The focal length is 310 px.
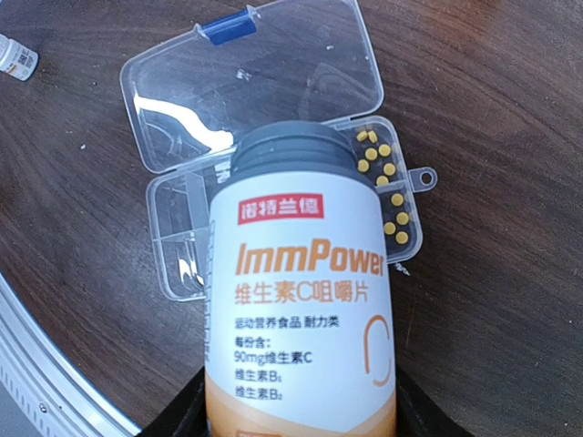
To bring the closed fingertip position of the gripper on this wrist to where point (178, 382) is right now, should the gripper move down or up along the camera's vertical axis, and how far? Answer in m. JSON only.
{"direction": "down", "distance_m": 0.045}

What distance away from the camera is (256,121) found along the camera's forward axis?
15.9 centimetres

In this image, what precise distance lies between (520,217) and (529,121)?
0.05 m

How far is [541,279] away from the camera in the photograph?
0.12 metres

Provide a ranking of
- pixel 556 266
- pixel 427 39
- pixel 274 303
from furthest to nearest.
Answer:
pixel 427 39 → pixel 556 266 → pixel 274 303

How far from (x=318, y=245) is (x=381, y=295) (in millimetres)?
20

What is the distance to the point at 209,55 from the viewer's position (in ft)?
0.55

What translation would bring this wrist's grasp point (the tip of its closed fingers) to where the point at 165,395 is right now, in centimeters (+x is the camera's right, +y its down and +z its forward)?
(-8.3, 5.7, 6.6)

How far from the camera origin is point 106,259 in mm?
173

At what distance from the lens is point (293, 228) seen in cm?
6.6

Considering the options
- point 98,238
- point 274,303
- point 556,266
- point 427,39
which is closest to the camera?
point 274,303

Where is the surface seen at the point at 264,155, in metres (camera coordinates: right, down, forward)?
(-0.008, -0.016, 0.081)

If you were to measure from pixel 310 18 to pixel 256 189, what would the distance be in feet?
0.47

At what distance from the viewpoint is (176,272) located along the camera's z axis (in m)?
0.15

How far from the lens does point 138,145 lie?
0.545ft

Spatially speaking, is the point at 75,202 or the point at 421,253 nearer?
the point at 421,253

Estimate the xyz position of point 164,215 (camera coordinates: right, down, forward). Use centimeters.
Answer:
(-6.9, 0.0, 15.2)

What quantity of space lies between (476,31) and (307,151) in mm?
152

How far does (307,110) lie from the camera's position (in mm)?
154

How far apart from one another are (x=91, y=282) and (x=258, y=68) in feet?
0.57

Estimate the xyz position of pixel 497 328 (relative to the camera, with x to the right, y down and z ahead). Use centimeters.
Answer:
(10.3, 5.7, 12.8)

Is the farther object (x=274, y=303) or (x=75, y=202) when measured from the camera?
(x=75, y=202)

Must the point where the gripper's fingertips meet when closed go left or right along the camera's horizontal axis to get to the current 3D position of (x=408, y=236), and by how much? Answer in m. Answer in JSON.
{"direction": "right", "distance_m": 0.048}

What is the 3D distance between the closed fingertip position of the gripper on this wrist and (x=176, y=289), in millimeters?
84

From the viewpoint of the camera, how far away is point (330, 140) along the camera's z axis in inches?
3.38

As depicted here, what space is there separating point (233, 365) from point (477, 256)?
0.13 m

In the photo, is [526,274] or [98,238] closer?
[526,274]
